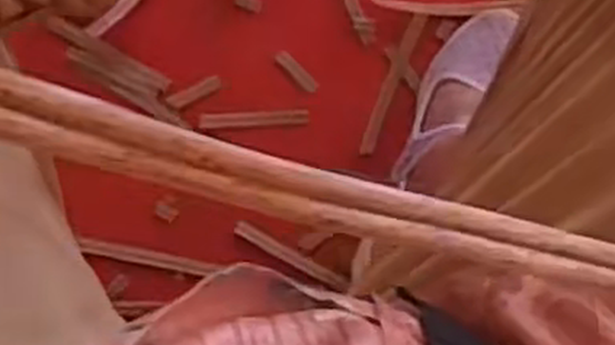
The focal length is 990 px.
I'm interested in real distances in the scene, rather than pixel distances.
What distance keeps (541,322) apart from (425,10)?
0.462 meters

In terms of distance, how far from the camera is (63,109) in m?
0.175

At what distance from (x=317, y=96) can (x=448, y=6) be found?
0.423 feet

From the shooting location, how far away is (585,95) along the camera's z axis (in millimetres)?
396

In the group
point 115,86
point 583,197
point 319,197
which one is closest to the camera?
point 319,197

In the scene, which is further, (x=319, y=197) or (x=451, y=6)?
(x=451, y=6)

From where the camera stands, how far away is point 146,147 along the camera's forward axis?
7.13 inches

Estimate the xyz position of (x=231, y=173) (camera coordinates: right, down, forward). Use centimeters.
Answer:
(-1.4, 0.0, 18.8)

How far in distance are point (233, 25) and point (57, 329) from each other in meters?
0.450

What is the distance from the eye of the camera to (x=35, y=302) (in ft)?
1.222

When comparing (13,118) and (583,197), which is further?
(583,197)

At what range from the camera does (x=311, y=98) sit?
0.792 m

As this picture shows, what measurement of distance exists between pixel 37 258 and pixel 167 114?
393 mm

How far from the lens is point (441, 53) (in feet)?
2.580

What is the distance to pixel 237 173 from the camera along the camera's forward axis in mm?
188

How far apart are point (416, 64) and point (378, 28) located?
42mm

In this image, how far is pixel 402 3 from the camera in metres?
0.797

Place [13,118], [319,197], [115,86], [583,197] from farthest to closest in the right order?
1. [115,86]
2. [583,197]
3. [319,197]
4. [13,118]

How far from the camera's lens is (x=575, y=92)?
40.0 centimetres

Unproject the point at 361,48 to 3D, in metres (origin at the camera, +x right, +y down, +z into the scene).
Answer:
(0.043, -0.100, 0.797)

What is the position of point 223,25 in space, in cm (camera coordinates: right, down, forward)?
(-6.6, -11.6, 78.5)

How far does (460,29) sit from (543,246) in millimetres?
575
